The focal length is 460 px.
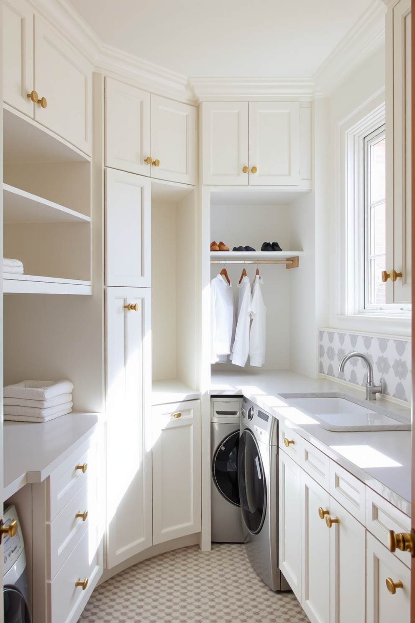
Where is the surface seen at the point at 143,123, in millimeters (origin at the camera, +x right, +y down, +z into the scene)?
(-351, -1032, 2547)

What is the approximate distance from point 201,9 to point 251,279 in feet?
5.74

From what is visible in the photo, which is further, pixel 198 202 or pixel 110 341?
pixel 198 202

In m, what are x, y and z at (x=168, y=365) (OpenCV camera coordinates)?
(-0.28, 0.39, 3.31)

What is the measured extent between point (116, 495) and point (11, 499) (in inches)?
34.1

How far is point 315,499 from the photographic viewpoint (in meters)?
1.75

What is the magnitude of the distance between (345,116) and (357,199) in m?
0.47

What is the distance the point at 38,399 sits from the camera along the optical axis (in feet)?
6.96

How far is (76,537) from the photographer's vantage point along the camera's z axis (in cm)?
189

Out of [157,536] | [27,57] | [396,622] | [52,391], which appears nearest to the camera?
[396,622]

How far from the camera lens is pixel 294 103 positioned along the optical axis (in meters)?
2.81

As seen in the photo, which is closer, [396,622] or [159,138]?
[396,622]

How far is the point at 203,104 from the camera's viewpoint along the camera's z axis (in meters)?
2.75

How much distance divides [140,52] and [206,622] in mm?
2775

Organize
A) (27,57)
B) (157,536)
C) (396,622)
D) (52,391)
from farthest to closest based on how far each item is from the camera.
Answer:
(157,536), (52,391), (27,57), (396,622)

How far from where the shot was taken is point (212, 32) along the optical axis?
2.22 m

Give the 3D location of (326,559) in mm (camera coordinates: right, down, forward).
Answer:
(420, 877, 1639)

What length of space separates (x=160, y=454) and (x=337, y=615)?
51.5 inches

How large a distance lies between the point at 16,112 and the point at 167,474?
198cm

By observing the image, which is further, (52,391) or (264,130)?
(264,130)

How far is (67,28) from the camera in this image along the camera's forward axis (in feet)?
6.73

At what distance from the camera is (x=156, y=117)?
8.57 ft

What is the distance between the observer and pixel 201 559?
2.64m
